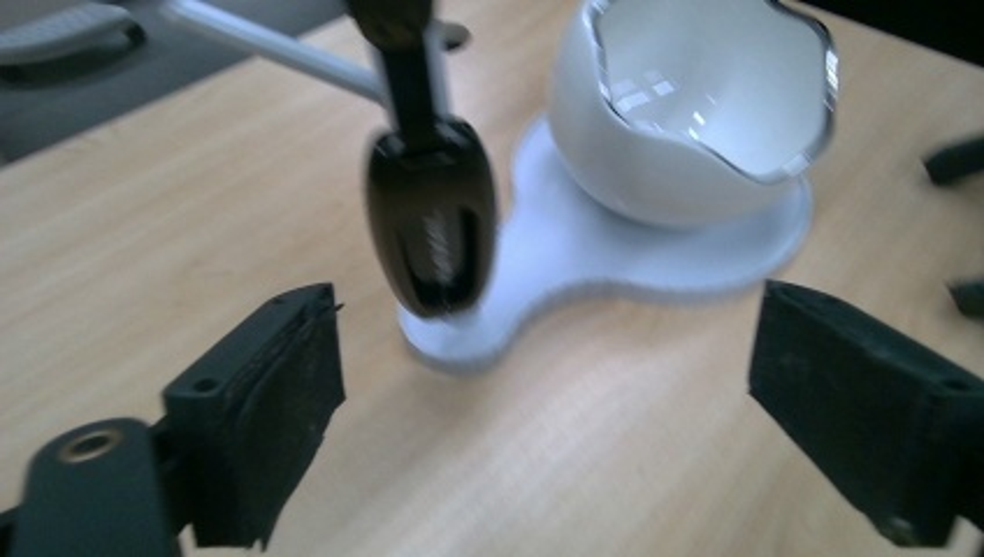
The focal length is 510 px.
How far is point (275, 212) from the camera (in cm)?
30.3
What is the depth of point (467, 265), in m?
0.179
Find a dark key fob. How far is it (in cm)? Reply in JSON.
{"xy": [428, 186], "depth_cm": 14.8}
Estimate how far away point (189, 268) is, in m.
0.281
